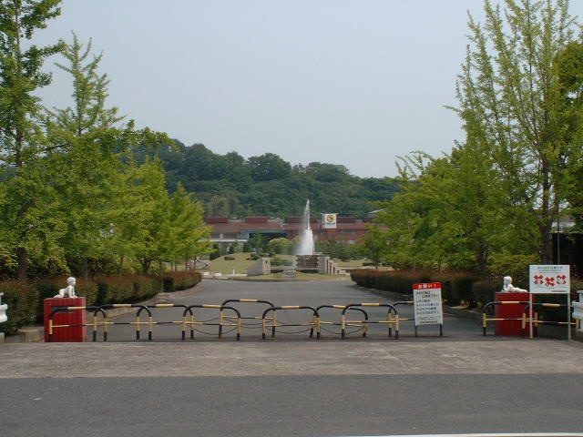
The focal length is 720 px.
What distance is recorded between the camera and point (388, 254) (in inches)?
1371

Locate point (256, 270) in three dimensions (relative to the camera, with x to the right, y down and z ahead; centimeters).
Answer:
(-328, 490, 6719)

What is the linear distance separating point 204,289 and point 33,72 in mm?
27908

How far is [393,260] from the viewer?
33688 millimetres

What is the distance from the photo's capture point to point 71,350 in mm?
12781

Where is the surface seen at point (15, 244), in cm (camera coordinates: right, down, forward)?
(-645, 61, 1675)

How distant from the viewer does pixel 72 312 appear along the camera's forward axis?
50.1 feet

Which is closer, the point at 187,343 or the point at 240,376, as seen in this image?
the point at 240,376

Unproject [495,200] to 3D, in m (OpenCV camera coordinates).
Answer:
(5.17, -0.45, 18.23)

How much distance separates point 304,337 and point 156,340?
128 inches

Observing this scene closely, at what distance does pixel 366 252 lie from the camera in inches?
2047

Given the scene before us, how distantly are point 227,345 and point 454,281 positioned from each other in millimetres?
11858

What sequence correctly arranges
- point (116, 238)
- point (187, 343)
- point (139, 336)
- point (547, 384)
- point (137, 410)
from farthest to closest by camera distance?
point (116, 238)
point (139, 336)
point (187, 343)
point (547, 384)
point (137, 410)

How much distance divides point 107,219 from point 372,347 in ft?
35.2

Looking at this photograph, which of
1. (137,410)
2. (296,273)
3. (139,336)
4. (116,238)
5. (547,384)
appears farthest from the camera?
(296,273)

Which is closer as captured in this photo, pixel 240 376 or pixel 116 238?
pixel 240 376

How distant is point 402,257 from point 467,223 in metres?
8.31

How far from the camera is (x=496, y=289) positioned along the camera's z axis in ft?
62.2

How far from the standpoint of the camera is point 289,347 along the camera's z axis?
1345cm

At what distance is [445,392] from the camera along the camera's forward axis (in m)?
8.74

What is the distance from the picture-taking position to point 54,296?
16984 mm

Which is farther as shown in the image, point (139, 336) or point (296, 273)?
point (296, 273)

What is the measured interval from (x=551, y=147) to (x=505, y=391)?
9850 mm
